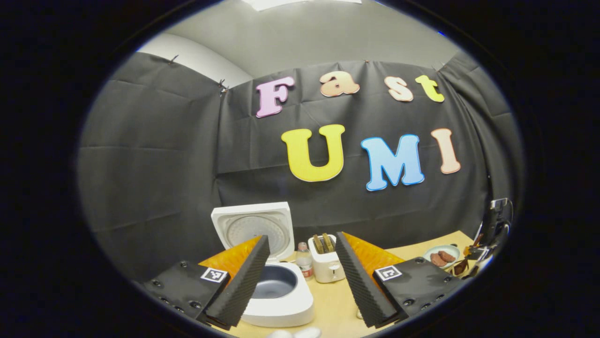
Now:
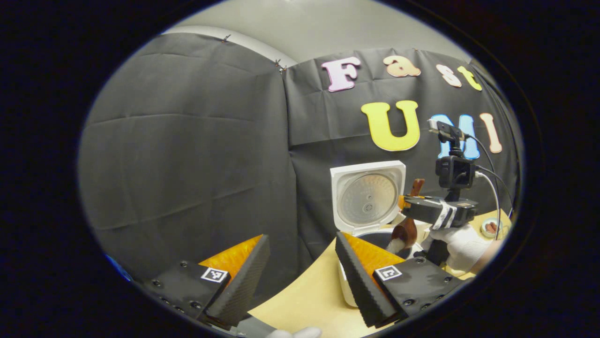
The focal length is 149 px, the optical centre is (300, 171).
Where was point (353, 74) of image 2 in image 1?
[283, 97]
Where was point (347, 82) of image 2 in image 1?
[275, 106]
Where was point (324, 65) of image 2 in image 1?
[259, 88]
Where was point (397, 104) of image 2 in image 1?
[321, 129]
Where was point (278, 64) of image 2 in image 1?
[221, 85]
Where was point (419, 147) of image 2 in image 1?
[344, 176]
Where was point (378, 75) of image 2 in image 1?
[308, 97]
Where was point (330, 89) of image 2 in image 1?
[257, 115]
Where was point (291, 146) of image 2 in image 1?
[217, 174]
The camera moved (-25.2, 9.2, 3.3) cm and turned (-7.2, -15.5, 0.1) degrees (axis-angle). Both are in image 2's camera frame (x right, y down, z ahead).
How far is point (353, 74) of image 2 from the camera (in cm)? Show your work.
Same point in image 1: (283, 97)
Lens distortion: too large to triangulate
Depth by eye ≈ 79.3 cm
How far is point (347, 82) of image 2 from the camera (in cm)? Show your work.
Same point in image 1: (275, 106)
Lens distortion: too large to triangulate
Depth by eye ≈ 82.7 cm
